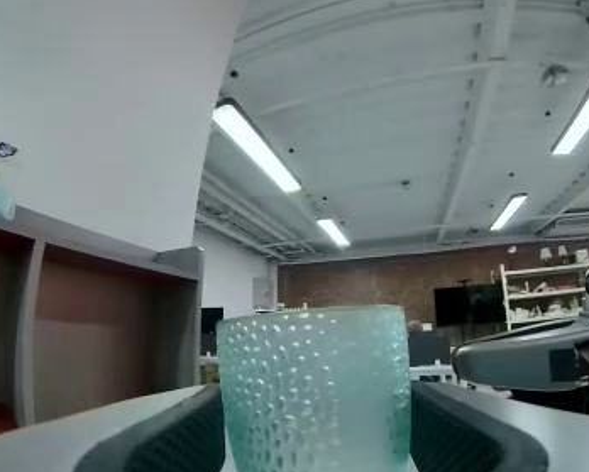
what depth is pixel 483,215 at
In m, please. 3.61 m
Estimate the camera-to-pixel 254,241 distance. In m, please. 4.86 m
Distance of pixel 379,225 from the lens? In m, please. 4.35 m
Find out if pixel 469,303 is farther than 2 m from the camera yes
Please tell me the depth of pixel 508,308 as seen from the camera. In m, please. 3.30 m
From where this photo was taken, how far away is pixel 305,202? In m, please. 3.55 m
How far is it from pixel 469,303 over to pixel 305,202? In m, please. 3.23 m
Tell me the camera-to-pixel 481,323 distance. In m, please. 3.47 m
